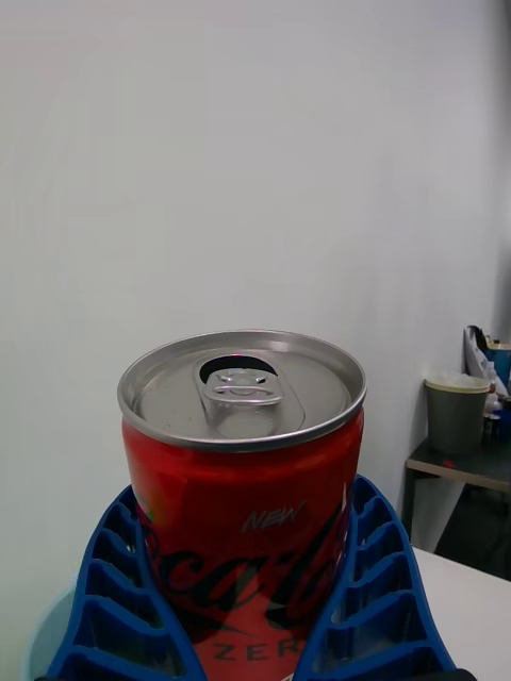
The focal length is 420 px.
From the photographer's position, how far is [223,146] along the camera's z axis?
1.719 feet

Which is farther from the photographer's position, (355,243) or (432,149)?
(432,149)

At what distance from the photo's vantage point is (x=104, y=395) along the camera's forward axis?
422 millimetres

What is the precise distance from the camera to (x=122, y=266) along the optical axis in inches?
16.65

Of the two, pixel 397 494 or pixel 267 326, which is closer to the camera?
pixel 267 326

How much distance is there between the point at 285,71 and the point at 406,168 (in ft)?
1.949

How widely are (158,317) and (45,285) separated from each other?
0.428ft

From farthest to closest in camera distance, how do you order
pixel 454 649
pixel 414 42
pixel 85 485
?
pixel 414 42
pixel 454 649
pixel 85 485

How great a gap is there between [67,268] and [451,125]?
59.79 inches

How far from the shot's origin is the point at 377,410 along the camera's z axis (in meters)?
1.094

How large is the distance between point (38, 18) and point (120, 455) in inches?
15.75

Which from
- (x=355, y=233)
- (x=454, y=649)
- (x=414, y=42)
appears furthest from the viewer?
(x=414, y=42)

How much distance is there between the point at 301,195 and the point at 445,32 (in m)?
1.058

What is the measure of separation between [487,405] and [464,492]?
1.327 meters

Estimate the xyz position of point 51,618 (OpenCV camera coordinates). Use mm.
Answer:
(-147, 201, 302)

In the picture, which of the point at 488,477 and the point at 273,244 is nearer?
the point at 273,244

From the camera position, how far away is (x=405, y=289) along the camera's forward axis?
118.5 cm

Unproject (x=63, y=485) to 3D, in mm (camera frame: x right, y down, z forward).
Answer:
(-181, 136, 396)

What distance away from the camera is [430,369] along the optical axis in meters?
1.528

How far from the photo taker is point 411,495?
4.602 ft

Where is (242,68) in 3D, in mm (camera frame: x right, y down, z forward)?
(-15, -357, 540)

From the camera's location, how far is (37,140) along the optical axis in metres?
0.344

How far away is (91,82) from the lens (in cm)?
37.6
